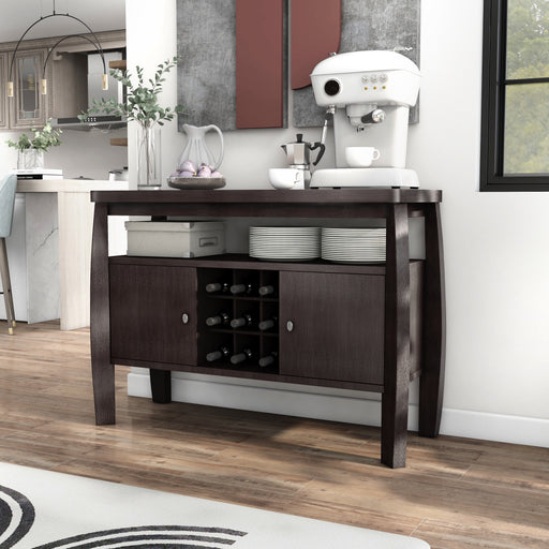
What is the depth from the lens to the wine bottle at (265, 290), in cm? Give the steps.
Opposite edges: (258, 290), (274, 290)
Actual size across the line of sight: about 5.6 cm
Size in pixels = 274 - 258 = 16 px
Focal length: about 780 px
Depth = focal length * actual size / size in pixels = 780 * 5.6 / 16 = 273.0 cm
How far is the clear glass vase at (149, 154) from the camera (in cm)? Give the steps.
Opposite edges: (149, 127), (149, 188)
Actual size across the line of sight: about 25.0 cm
Size in pixels = 188 - 127 = 61 px
Depth = focal length * actual size / size in pixels = 780 * 25.0 / 61 = 319.7 cm
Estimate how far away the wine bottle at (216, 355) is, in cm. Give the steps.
Opposite edges: (205, 357), (230, 351)
Actual size across the line of sight: about 9.5 cm
Size in pixels = sqrt((230 - 205)^2 + (357 - 351)^2) = 26 px
Depth = focal length * actual size / size in pixels = 780 * 9.5 / 26 = 285.0 cm
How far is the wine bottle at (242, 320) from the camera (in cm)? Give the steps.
Opposite edges: (230, 323), (252, 318)
Actual size across the line of sight: about 8.6 cm
Size in pixels = sqrt((252 - 230)^2 + (323 - 318)^2) = 23 px
Depth = focal length * actual size / size in pixels = 780 * 8.6 / 23 = 291.7 cm
